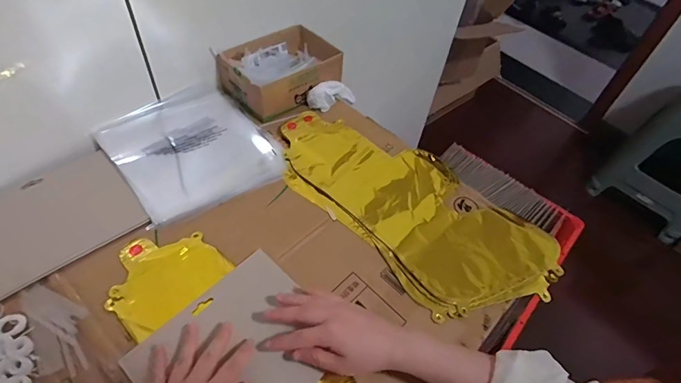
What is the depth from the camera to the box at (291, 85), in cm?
71.8
